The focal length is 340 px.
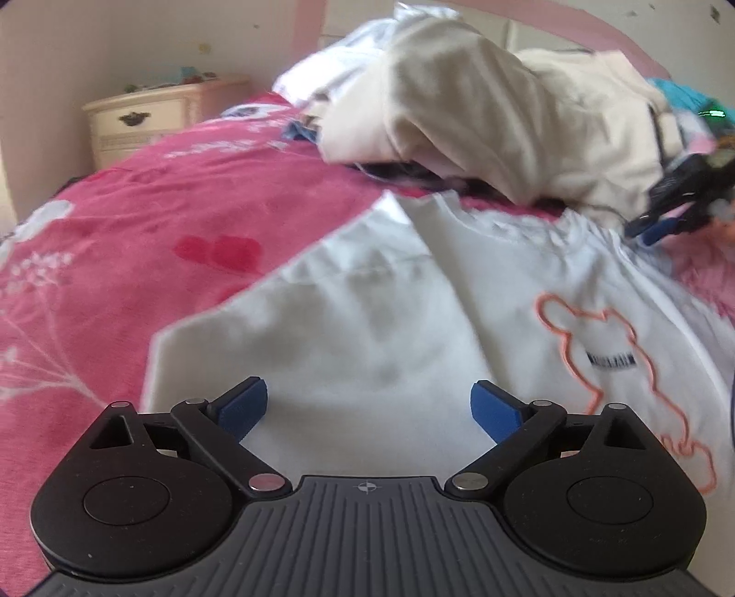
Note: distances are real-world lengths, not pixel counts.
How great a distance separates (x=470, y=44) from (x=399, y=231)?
0.29 meters

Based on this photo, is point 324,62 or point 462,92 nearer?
point 462,92

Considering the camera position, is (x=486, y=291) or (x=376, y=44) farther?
(x=376, y=44)

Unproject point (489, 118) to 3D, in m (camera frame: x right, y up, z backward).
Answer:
(0.131, 0.204, -0.325)

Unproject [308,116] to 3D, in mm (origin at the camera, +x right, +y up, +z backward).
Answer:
(-86, 259, -424)

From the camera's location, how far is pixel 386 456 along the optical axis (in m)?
0.13

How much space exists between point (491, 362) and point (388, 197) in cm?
17.4

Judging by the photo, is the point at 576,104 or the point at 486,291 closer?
the point at 486,291

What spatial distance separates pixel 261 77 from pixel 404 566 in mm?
1421

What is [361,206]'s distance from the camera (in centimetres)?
32.5

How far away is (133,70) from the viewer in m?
0.90

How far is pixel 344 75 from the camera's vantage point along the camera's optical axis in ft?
1.18

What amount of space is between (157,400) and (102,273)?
0.472 feet

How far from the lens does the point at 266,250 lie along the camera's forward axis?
0.25 m

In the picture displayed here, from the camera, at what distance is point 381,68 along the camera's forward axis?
30.5 centimetres

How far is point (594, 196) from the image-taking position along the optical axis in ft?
1.16

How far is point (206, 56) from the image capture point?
3.336 ft

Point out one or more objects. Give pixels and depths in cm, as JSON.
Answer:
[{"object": "white sweatshirt", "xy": [391, 331], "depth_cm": 18.7}, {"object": "cream nightstand", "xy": [152, 120], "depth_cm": 82.8}, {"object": "pink bedspread", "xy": [138, 221], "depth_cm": 25.3}]
